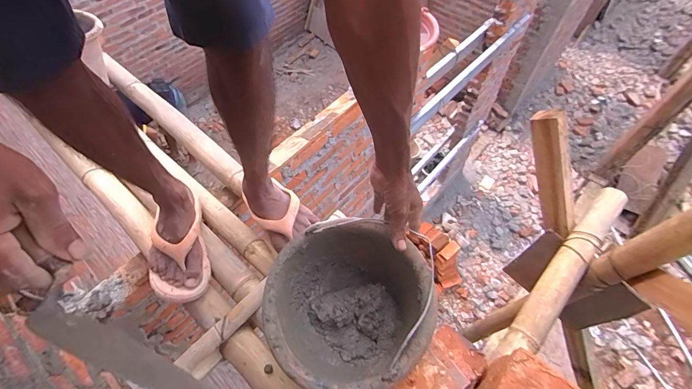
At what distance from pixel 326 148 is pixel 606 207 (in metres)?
0.742

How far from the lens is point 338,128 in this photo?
103.2 cm

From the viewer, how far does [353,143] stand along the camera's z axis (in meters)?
1.160

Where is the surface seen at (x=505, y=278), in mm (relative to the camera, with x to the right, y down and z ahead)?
(1243, 658, 2629)

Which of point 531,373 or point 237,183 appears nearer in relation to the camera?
point 531,373

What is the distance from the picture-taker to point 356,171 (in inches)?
51.28

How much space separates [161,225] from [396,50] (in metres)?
0.573

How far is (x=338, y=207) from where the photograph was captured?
135.8 centimetres

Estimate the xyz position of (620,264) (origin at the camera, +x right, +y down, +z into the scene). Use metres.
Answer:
(0.533, 0.136, 0.653)

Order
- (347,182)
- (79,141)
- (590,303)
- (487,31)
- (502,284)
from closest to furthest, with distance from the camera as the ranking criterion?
(79,141) < (590,303) < (347,182) < (487,31) < (502,284)

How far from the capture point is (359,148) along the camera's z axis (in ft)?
3.971

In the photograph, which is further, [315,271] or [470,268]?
[470,268]

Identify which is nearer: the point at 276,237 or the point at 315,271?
the point at 315,271

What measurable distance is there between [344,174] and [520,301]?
196.2 cm

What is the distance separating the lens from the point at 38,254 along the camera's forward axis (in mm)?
270

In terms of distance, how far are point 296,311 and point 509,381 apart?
1.036 feet

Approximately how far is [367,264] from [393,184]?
0.616 feet

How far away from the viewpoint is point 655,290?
0.598 metres

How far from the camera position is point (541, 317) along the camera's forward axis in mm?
636

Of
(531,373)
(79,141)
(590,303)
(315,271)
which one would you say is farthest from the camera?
(590,303)

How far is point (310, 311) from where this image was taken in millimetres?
569

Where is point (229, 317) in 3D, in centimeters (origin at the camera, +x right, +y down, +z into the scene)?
(-21.6, 22.7, 62.2)

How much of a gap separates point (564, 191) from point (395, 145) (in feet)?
1.668
